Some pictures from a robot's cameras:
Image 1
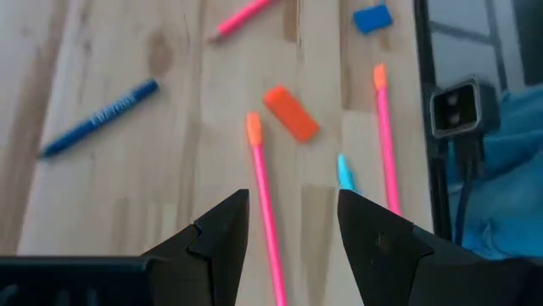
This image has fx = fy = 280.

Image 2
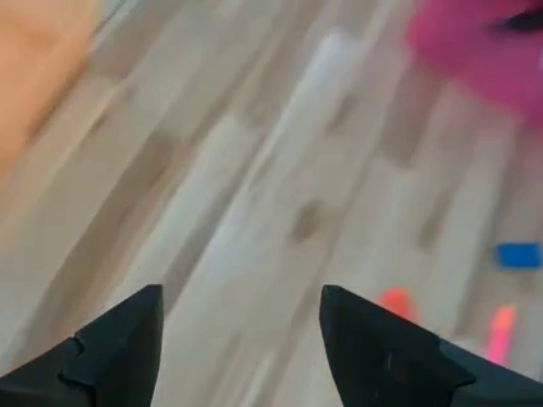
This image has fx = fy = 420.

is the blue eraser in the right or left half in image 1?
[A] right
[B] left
A
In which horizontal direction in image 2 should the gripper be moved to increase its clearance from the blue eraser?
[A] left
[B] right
A
